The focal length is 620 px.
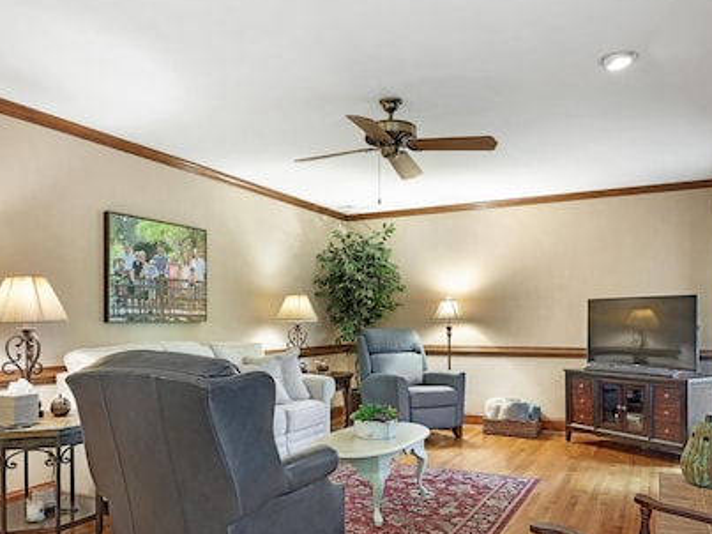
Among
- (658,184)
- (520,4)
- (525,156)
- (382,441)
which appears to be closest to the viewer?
(520,4)

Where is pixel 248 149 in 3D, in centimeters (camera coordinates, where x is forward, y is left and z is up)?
(475, 81, 87)

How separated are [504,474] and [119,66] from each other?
12.2 ft

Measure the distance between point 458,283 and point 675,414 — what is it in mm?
2610

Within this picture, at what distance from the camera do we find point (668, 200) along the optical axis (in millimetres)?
6032

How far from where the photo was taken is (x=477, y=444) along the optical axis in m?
5.66

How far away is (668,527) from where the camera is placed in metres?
2.84

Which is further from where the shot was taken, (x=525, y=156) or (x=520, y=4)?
(x=525, y=156)

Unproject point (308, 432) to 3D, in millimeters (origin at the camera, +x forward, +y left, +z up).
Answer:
(4826, 382, -1320)

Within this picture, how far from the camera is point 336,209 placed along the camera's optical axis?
23.6 feet

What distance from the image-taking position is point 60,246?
4.03 meters

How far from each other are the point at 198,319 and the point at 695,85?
12.5 feet

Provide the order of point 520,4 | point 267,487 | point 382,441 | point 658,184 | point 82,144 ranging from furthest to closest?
point 658,184
point 82,144
point 382,441
point 520,4
point 267,487

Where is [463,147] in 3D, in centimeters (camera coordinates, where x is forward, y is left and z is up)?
(362, -61, 66)

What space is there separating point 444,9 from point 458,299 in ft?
14.8

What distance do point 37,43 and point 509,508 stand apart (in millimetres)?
3599

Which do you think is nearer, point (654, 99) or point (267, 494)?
point (267, 494)

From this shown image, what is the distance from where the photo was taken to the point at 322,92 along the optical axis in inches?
142

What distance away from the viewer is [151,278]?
15.3 ft

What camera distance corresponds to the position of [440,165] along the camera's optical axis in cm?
524

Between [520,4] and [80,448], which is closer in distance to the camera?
[520,4]

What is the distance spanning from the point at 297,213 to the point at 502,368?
2.76m

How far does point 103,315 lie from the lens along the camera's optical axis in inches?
169
